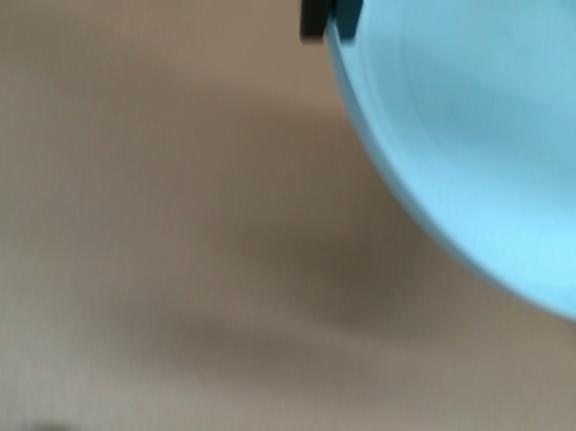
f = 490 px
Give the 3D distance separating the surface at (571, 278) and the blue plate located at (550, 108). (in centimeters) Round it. 7 centimeters.
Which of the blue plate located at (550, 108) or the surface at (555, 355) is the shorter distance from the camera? The blue plate located at (550, 108).
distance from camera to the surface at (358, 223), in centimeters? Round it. 47 centimeters.
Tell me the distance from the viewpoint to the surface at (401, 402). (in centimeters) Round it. 43 centimeters.
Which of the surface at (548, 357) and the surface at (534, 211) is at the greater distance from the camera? The surface at (548, 357).
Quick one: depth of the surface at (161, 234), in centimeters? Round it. 42 centimeters.
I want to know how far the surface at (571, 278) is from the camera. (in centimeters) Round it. 17 centimeters.
